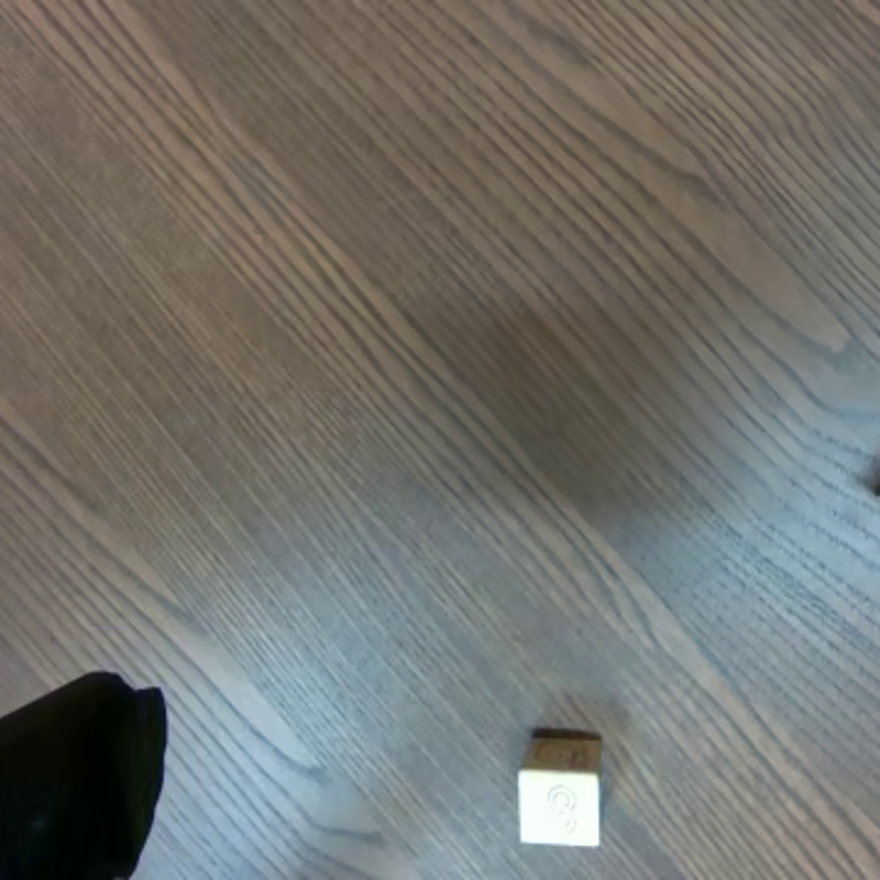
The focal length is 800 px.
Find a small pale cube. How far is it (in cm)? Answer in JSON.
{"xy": [558, 778], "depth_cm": 30.3}
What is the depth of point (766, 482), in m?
0.312
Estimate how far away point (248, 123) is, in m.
0.330
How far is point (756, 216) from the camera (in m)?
0.304
